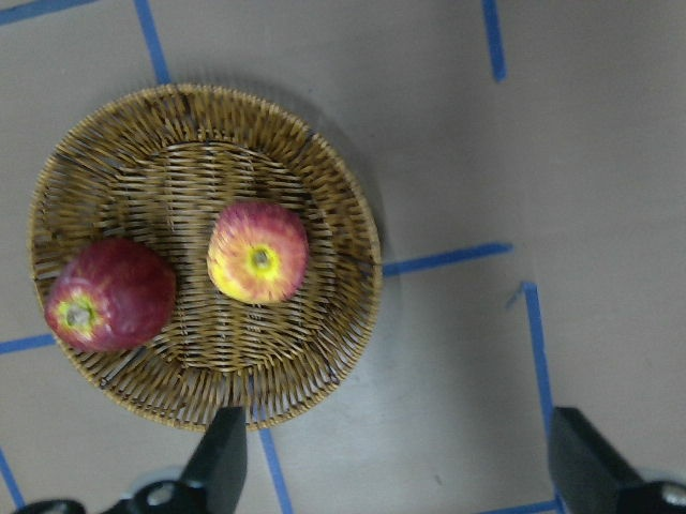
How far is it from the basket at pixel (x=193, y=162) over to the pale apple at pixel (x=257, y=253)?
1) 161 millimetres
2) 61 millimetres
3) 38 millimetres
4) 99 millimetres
4)
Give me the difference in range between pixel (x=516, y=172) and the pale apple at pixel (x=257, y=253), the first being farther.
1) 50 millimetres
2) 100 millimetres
1)
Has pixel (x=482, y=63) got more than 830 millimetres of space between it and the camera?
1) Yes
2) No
2)
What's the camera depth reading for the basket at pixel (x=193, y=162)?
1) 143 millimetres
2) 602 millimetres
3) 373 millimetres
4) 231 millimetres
3)
